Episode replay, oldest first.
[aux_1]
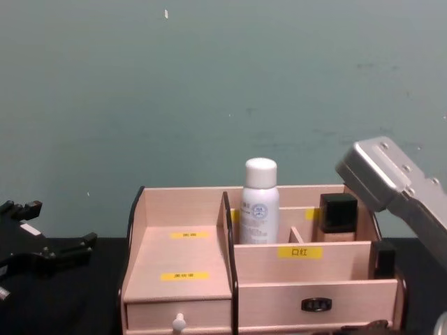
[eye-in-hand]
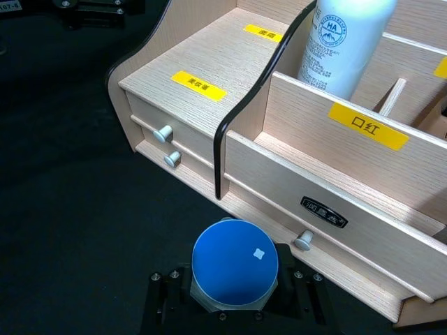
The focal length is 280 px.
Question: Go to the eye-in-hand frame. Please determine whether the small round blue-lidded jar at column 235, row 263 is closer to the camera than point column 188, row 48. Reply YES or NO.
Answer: YES

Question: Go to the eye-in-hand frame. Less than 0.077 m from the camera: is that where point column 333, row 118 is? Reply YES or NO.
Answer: NO

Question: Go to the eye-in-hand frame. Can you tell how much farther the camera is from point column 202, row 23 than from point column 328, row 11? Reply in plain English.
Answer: Seen from the camera, point column 202, row 23 lies further off than point column 328, row 11 by about 0.116 m.

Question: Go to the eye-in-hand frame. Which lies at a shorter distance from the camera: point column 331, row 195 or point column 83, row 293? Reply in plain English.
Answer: Of point column 331, row 195 and point column 83, row 293, the shallower in depth is point column 331, row 195.

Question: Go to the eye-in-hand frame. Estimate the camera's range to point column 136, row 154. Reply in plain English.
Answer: Point column 136, row 154 sits 0.286 m from the camera.

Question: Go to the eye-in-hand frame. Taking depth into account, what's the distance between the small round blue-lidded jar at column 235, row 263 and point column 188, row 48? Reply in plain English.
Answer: In the real scene, the small round blue-lidded jar at column 235, row 263 and point column 188, row 48 are separated by 0.200 m, point to point.

